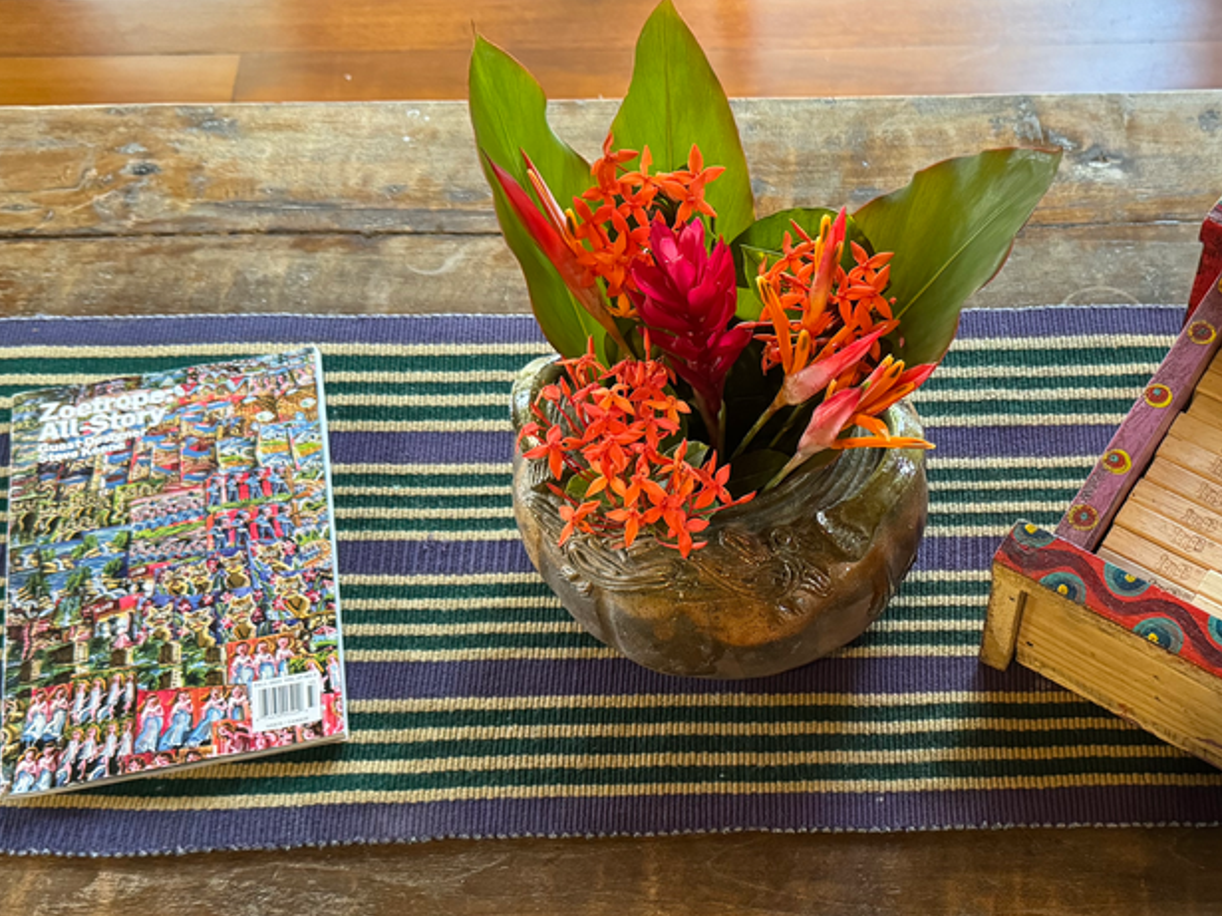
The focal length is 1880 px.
- distance camera pixel column 318, row 364
- about 1116 mm
- Is the flower arrangement less than 500 mm out from the lens?
- no
- Give the 3D distance separating the flower arrangement at column 722, row 293 and the magazine cover at column 169, row 573.
- about 423 mm
- Find the depth of the stone flower pot.
- about 894 mm
- Which sits further from the lens, the magazine cover or pixel column 70, row 148?
- pixel column 70, row 148
- What's the camera's distance to pixel column 283, row 237?
- about 1177 mm
- what depth is pixel column 380, row 336 at
- about 1133 mm
